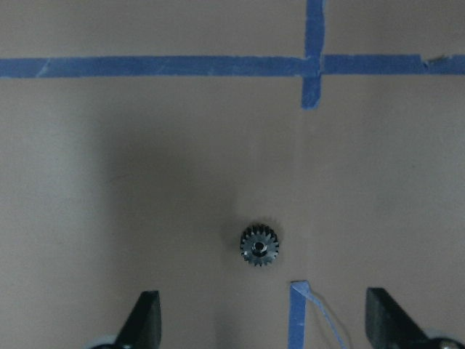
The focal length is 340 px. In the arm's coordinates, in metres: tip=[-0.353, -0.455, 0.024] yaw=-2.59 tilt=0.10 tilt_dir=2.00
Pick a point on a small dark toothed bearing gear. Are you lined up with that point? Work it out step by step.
Small dark toothed bearing gear: pixel (259, 239)
Going straight down, the gripper lands at: (257, 265)
Gap right in the picture ≈ 0.001 m
Gap up in the picture ≈ 0.016 m
Picture right, in the arm's axes = (cos(yaw), sin(yaw)) = (cos(-2.59), sin(-2.59)) = (-0.852, -0.524)
Picture up, in the arm's axes = (-sin(yaw), cos(yaw)) = (0.524, -0.852)
Move = gap right × picture right + gap up × picture up = 0.001 × (-0.852, -0.524) + 0.016 × (0.524, -0.852) = (0.008, -0.014) m
Target = tip + move = (-0.353, -0.455) + (0.008, -0.014) = (-0.345, -0.469) m
Length of the move = √(0.008² + (-0.014)²) = 0.016 m
Lined up (within 0.02 m)? 0.016 < 0.02, so yes
